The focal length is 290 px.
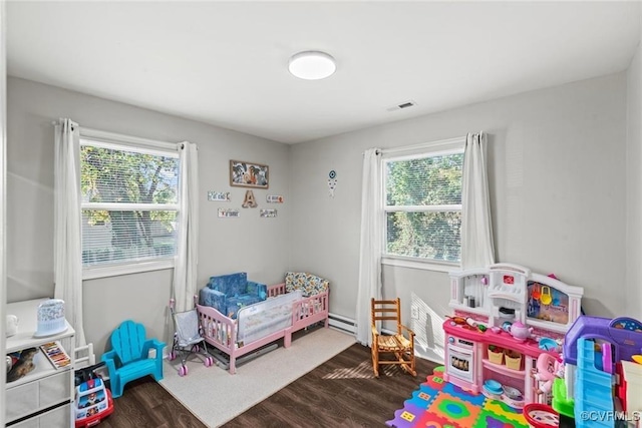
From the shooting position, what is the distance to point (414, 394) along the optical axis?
8.11ft

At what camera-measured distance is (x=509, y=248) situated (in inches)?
105

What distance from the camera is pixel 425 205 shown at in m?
3.21

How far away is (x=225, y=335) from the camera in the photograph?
2.91m

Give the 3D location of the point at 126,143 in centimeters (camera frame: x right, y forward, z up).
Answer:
(-189, 285, 69)

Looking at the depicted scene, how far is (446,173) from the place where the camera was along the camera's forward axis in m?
3.08

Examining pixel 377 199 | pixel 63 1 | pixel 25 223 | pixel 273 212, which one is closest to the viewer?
pixel 63 1

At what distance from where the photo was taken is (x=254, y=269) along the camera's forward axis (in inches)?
157

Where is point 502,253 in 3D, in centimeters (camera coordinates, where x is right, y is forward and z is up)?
(167, 269, -36)

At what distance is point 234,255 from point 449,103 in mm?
2996

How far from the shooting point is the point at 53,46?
73.2 inches

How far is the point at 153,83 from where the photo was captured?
7.81 ft

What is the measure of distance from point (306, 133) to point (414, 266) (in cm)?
215

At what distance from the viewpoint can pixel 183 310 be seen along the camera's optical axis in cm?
312

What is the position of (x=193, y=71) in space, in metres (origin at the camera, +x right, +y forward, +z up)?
(-0.96, 2.19, 1.07)

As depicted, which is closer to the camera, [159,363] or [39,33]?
[39,33]

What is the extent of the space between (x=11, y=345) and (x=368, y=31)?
268cm

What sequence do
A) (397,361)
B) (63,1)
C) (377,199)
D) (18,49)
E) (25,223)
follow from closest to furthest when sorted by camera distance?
(63,1), (18,49), (25,223), (397,361), (377,199)

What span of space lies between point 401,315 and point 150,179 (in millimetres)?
3117

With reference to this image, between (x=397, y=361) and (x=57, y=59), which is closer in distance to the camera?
(x=57, y=59)

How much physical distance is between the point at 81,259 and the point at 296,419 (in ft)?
7.34

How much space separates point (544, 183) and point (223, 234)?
3359 mm

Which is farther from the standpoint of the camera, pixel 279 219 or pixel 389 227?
pixel 279 219
